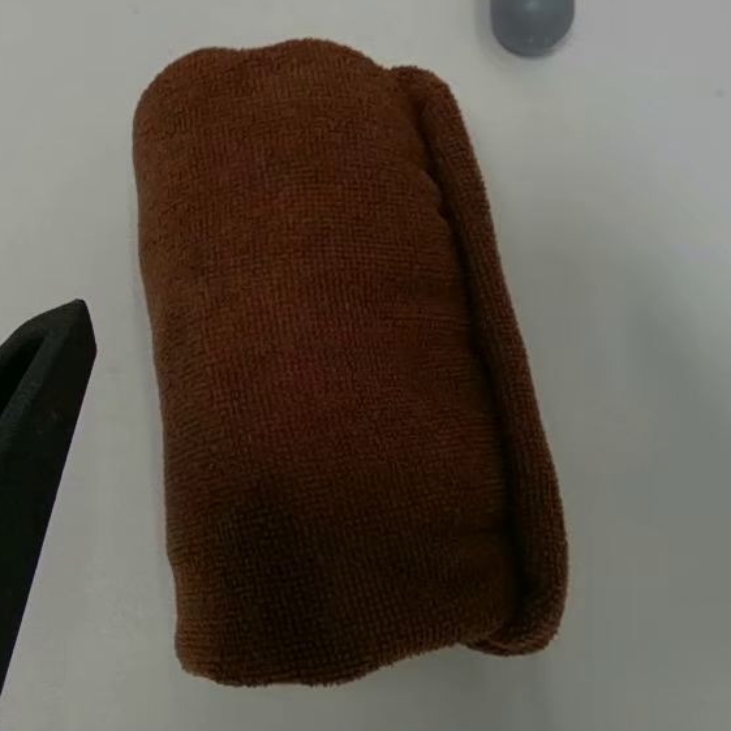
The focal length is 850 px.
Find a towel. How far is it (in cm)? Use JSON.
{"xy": [335, 373], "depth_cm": 15.7}
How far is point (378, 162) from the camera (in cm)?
17.3
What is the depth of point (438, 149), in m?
0.181
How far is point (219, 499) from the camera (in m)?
0.153
